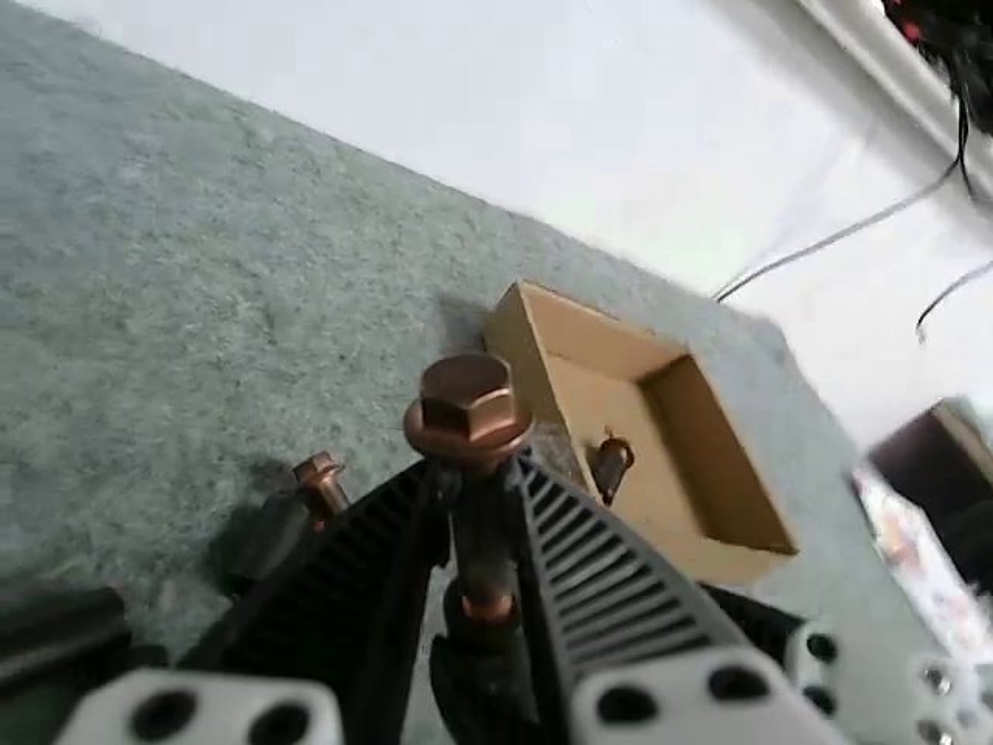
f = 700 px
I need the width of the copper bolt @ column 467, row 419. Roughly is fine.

2 centimeters

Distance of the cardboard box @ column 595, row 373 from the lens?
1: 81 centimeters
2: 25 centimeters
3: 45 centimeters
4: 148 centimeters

3: 45 centimeters

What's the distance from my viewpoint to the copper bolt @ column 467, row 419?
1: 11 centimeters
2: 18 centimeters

1: 11 centimeters

